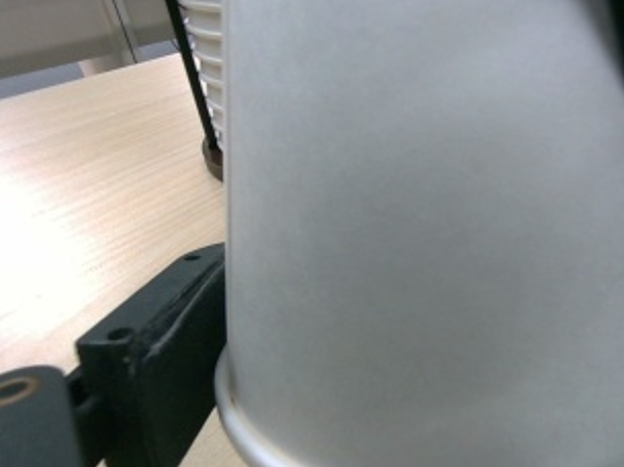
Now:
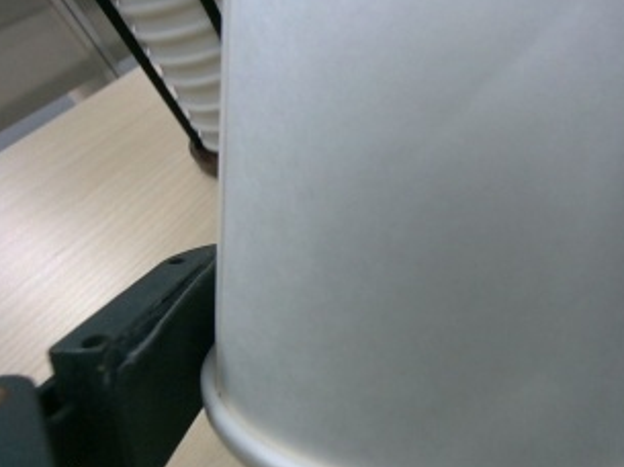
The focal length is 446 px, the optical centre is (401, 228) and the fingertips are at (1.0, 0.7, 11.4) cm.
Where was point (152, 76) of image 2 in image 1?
[189, 69]
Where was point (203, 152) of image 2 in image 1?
[215, 153]
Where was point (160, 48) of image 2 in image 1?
[205, 43]
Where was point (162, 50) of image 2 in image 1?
[207, 46]
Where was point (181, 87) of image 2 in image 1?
[212, 85]
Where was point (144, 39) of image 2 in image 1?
[193, 32]
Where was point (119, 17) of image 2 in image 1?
[177, 6]
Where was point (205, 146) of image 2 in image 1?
[219, 147]
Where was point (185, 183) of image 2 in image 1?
[187, 178]
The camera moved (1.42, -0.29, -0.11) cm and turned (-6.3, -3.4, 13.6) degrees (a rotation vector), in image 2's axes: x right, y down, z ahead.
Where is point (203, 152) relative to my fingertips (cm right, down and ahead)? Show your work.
In image 1: (215, 153)
Lens distortion: small
With the camera's turn undone = (215, 153) rotated by (6.3, 3.4, -13.6) degrees = (224, 147)
Parallax in x = 224 - 203 = 21 px
Pixels from centre = 224 - 401 = -177 px
Depth = (focal length × move right - pixels from centre × move ahead) / parallax = (446 × 1.42 - (-177) × (-0.11)) / 21 = (633.32 - 19.47) / 21 = 613.85 / 21 = 29.2 cm
Right of the camera = (x - centre x) × depth / focal length = (203 - 401) × 29.2 / 446 = -13.0 cm
Down from the camera = (y - centre y) × depth / focal length = (152 - 228) × 29.2 / 446 = -5.0 cm
Offset = (right, down, depth) - fingertips = (-13.0, -5.0, 29.2) - (1.0, 0.7, 11.4) = (-14.0, -5.7, 17.8) cm
Is that point where the fingertips would close? no
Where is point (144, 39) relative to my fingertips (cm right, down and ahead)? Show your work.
In image 1: (193, 32)
Lens distortion: small
With the camera's turn undone = (193, 32) rotated by (6.3, 3.4, -13.6) degrees = (169, 31)
Parallax in x = 169 - 144 = 25 px
Pixels from centre = 169 - 401 = -232 px
Depth = (focal length × move right - pixels from centre × move ahead) / parallax = (446 × 1.42 - (-232) × (-0.11)) / 25 = (633.32 - 25.52) / 25 = 607.8 / 25 = 24.3 cm
Right of the camera ≈ -14.2 cm
Down from the camera ≈ -10.4 cm
Offset = (right, down, depth) - fingertips = (-14.2, -10.4, 24.3) - (1.0, 0.7, 11.4) = (-15.2, -11.1, 12.9) cm
Is that point where the fingertips would close? no
